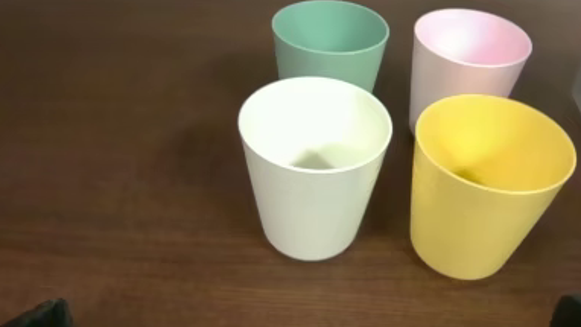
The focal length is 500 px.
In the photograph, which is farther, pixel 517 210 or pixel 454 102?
pixel 454 102

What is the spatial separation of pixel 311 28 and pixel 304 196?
16.6cm

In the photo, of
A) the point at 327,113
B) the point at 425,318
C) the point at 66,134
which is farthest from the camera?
the point at 66,134

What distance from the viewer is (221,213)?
1.044 ft

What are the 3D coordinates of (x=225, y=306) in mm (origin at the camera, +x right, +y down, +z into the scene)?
(-34, 76, 269)

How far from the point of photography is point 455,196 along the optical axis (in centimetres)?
22.8

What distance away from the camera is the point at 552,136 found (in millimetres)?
247

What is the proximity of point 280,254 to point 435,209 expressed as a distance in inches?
3.83

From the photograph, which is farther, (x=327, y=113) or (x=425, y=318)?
(x=327, y=113)

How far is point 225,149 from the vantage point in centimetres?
36.3

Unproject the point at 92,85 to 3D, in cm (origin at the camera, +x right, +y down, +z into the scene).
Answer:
(-16.7, -6.6, 42.5)

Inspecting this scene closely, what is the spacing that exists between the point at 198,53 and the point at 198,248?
22.8 cm

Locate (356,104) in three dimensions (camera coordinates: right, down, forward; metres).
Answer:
(0.037, -0.033, 0.274)

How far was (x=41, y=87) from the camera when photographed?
423 mm

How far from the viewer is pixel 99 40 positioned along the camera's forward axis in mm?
483

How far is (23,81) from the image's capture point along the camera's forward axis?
16.89 inches

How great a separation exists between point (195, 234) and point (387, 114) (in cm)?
13.7

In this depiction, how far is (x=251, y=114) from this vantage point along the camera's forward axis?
26.4 cm

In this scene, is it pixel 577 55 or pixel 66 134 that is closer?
pixel 66 134

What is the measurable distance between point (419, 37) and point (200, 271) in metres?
0.203

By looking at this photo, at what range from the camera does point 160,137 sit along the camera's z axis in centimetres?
37.4

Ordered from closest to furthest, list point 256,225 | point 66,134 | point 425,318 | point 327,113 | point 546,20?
point 425,318
point 327,113
point 256,225
point 66,134
point 546,20

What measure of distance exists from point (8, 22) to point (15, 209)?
0.908ft
